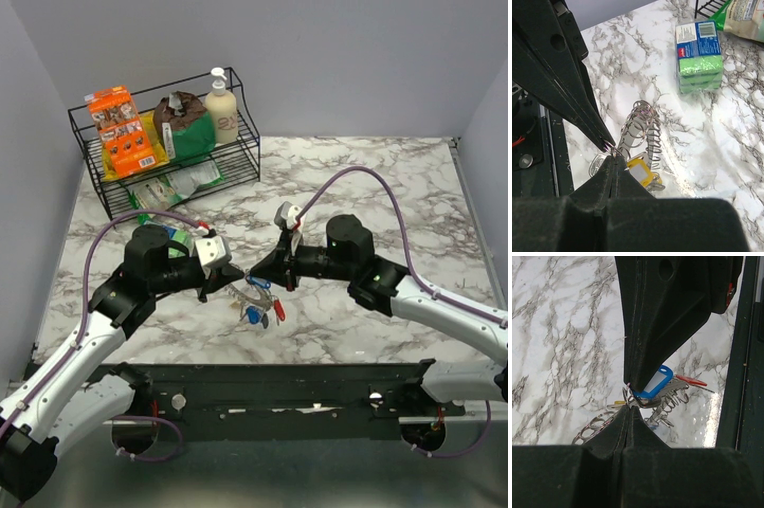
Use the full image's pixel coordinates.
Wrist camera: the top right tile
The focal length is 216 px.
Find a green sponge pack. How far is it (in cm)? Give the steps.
Location: (699, 55)
Edge pixels: (676, 59), (720, 53)
Apparent span = sqrt((720 - 676)^2 + (59 - 53)^2) = 44 px
Physical span ≈ 7.5 cm
Distance = focal length * physical span / apparent span = 216 * 7.5 / 44 = 36.8 cm
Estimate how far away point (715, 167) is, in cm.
34.6
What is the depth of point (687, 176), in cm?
35.0
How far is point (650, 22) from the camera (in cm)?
54.1
